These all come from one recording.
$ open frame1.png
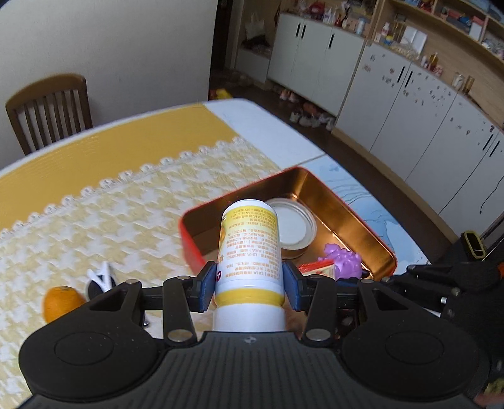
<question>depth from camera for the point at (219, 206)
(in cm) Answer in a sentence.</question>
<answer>The point at (219, 206) sits about 25.6 cm away.</answer>
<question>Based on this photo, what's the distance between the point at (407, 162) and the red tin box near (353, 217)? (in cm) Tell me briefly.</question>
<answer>Around 171.4 cm.</answer>
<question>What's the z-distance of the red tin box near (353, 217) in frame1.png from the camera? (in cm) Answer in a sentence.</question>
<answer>The red tin box near (353, 217) in frame1.png sits about 26.8 cm away.</answer>
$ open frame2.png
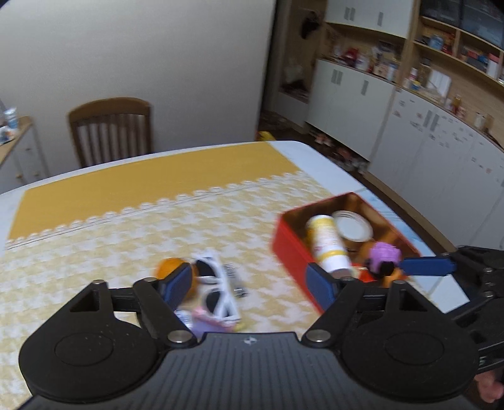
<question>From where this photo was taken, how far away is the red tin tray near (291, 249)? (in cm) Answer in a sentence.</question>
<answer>The camera is 30.8 cm from the red tin tray near (291, 249).</answer>
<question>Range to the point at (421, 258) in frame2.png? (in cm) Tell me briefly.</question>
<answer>17.9 cm from the camera.</answer>
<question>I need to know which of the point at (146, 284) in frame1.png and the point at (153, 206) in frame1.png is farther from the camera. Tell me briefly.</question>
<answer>The point at (153, 206) in frame1.png.</answer>
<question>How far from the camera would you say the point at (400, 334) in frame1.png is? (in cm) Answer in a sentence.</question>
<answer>It's about 5.0 cm away.</answer>
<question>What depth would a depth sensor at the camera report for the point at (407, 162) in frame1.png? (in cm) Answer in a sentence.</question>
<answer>The point at (407, 162) in frame1.png sits about 151.9 cm away.</answer>
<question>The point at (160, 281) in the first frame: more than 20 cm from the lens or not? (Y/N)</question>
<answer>Y.</answer>
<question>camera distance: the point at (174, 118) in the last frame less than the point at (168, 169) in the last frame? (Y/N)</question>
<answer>N.</answer>
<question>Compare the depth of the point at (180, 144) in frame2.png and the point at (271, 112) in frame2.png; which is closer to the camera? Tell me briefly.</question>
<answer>The point at (180, 144) in frame2.png, I think.</answer>
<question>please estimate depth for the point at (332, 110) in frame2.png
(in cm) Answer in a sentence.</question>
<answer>That's 221.7 cm.</answer>
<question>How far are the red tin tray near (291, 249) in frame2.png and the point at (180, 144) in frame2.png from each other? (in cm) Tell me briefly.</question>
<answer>Straight line: 111.8 cm.</answer>
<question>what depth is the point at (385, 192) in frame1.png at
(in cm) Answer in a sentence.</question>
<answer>I'd say 160.6 cm.</answer>
